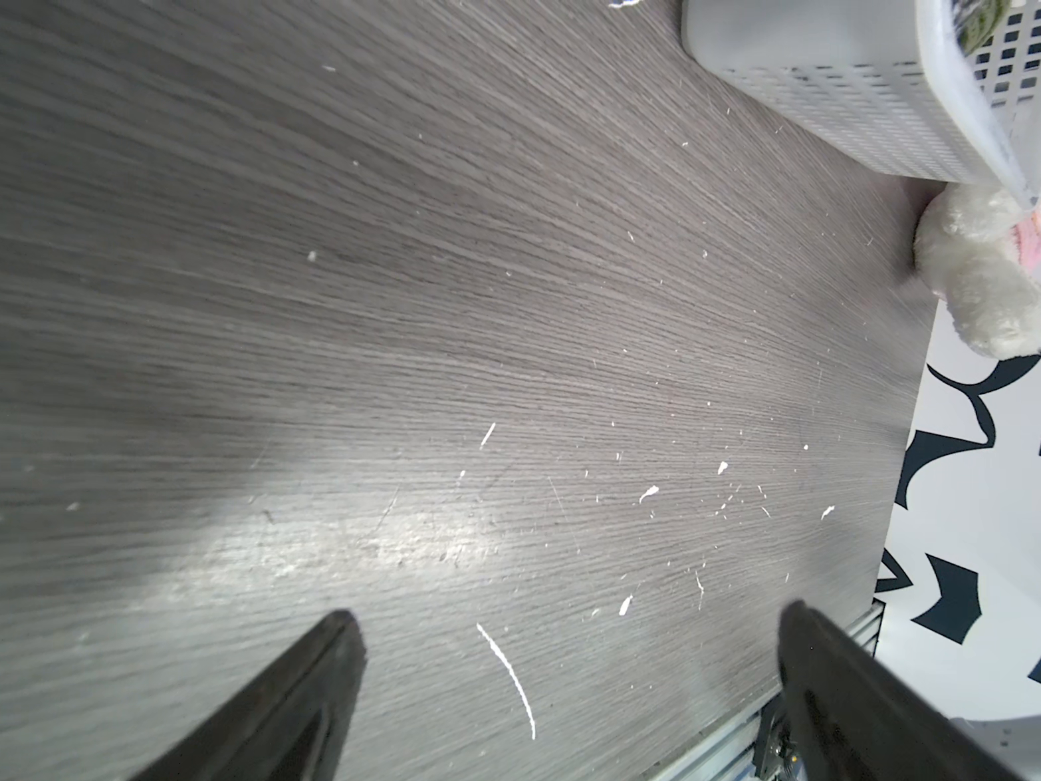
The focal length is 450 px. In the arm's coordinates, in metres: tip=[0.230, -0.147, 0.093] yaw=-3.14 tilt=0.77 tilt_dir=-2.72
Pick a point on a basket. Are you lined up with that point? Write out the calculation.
Basket: at (861, 68)
Where the gripper would land if it went straight down: (407, 511)
Error right in the image ≈ 0.154 m
Error up in the image ≈ 0.149 m
Image right, in the arm's axes = (cos(yaw), sin(yaw)) = (cos(-3.14), sin(-3.14)) = (-1.000, -0.002)
Image up, in the arm's axes = (-sin(yaw), cos(yaw)) = (0.002, -1.000)
Move = error right × image right + error up × image up = 0.154 × (-1.000, -0.002) + 0.149 × (0.002, -1.000) = (-0.154, -0.149) m
Goal = tip + move = (0.230, -0.147) + (-0.154, -0.149) = (0.076, -0.296) m
Length of the move = √((-0.154)² + (-0.149)²) = 0.214 m
Lined up (within 0.02 m)? 0.214 ≥ 0.02, so no
